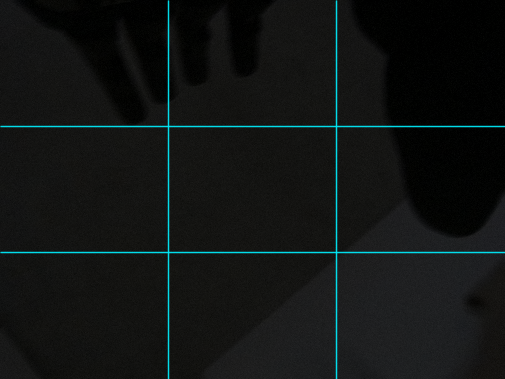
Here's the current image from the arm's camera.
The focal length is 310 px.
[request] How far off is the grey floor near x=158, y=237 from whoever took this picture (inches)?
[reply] The camera is 24.2 inches from the grey floor near x=158, y=237.
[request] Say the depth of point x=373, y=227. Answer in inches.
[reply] Roughly 26.4 inches from the viewpoint.
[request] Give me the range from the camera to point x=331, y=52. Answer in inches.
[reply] Estimated at 27.6 inches.
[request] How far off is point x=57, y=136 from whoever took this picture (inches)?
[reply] It's 23.7 inches away.
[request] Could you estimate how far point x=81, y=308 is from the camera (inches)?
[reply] Roughly 23.0 inches from the viewpoint.
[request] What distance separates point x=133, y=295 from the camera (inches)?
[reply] Depth: 23.7 inches.
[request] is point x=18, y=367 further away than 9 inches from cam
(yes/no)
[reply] Yes
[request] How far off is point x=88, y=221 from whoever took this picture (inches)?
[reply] About 23.6 inches from the camera.
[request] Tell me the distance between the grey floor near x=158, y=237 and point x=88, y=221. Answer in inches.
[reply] My estimate is 5.3 inches.
